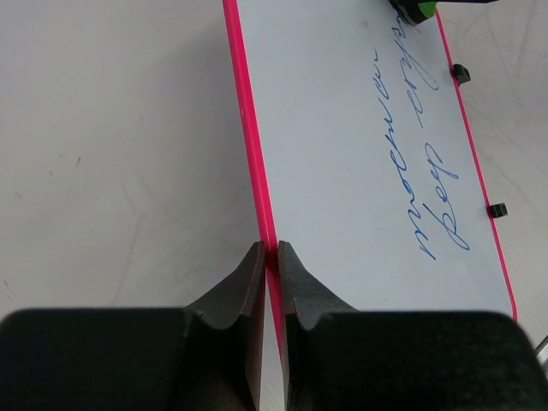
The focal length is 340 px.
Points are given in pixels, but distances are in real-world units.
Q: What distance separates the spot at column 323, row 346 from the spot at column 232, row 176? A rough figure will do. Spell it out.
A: Twelve inches
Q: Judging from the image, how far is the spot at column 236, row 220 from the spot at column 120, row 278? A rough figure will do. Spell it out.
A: Five inches
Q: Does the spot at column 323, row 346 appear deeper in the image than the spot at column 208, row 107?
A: Nope
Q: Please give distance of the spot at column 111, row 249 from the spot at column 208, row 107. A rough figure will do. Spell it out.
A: Seven inches
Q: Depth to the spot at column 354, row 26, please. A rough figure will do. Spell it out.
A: Ten inches
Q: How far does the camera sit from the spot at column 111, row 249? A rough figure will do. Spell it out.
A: Thirteen inches
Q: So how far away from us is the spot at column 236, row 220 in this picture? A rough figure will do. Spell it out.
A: Thirteen inches
